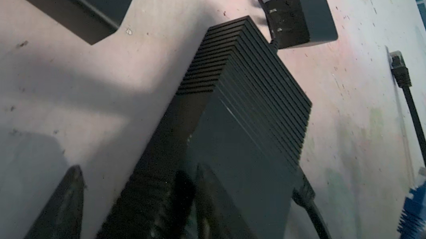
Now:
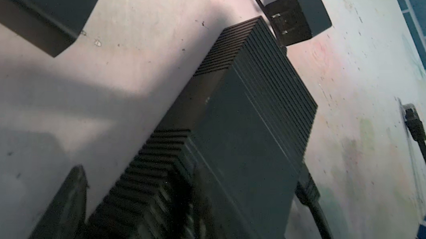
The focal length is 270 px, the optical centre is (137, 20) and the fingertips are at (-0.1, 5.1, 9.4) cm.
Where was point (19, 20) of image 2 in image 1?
[64, 10]
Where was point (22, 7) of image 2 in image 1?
out of view
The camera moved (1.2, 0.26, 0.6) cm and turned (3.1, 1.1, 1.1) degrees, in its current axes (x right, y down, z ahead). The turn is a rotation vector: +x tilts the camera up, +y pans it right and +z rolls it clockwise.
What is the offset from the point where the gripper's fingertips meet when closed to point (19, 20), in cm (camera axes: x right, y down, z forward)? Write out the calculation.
Same point in image 1: (64, 10)
Lens distortion: small
With the camera's turn undone = (64, 10) rotated by (-3.1, -1.1, -1.1) degrees = (58, 26)
Disparity in x = 58 - 19 = 39 px
Pixels from centre = 58 - 137 = -79 px
Depth = (focal length * move right - pixels from centre * move ahead) / disparity = (270 * 1.2 - (-79) * 0.6) / 39 = (324 - (-47.4)) / 39 = 371.4 / 39 = 9.5 cm
Right of the camera = (x - centre x) * depth / focal length = (19 - 137) * 9.5 / 270 = -4.2 cm
Down from the camera = (y - centre y) * depth / focal length = (20 - 20) * 9.5 / 270 = 0.0 cm
Offset = (right, down, depth) - fingertips = (-4.2, 0.0, 9.5) - (-0.1, 5.1, 9.4) = (-4.1, -5.1, 0.1) cm
Between the fingers? no
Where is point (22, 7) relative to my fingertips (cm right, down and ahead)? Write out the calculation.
Same point in image 1: out of view, so can't triangulate
Depth ≈ 8.7 cm
Right of the camera = (x - centre x) * depth / focal length = (22 - 137) * 8.7 / 270 = -3.7 cm
Down from the camera = (y - centre y) * depth / focal length = (7 - 20) * 8.7 / 270 = -0.4 cm
Offset = (right, down, depth) - fingertips = (-3.7, -0.4, 8.7) - (-0.1, 5.1, 9.4) = (-3.6, -5.5, -0.7) cm
Between the fingers? no
